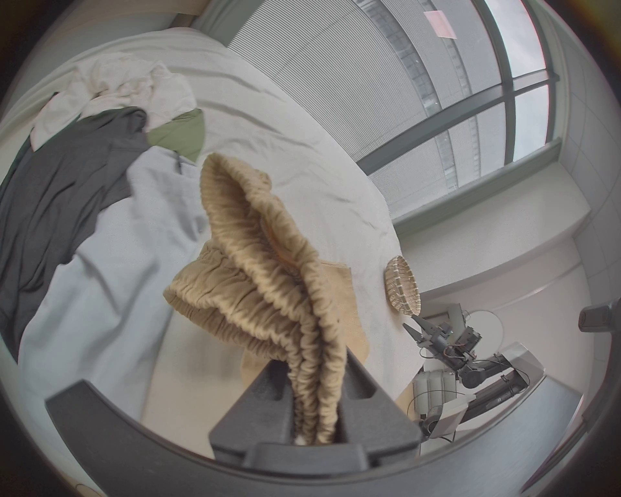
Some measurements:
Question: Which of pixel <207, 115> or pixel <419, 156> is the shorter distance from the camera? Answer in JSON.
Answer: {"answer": "pixel <207, 115>"}

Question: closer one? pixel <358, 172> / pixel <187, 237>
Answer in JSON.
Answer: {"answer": "pixel <187, 237>"}

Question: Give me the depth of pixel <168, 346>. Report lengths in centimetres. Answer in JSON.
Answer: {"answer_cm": 13.1}

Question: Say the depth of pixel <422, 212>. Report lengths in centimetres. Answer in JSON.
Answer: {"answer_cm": 158.3}

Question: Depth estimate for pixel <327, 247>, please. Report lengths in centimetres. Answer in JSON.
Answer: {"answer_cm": 42.8}

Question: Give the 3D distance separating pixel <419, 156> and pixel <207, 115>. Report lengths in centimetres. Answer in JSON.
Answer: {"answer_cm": 155.2}

